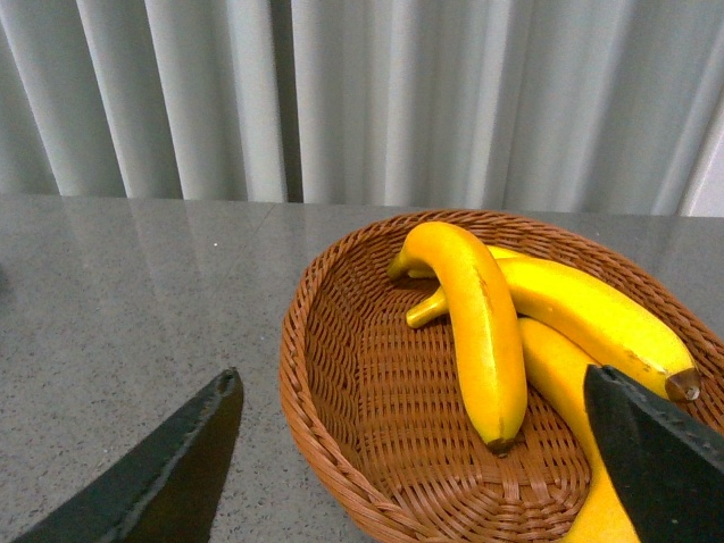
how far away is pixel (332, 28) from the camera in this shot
0.544 meters
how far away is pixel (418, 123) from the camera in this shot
0.592 meters
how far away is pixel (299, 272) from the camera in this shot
0.463 meters
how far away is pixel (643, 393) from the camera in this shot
0.086 meters
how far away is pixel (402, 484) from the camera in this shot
0.238 meters
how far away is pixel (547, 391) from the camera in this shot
0.282 meters
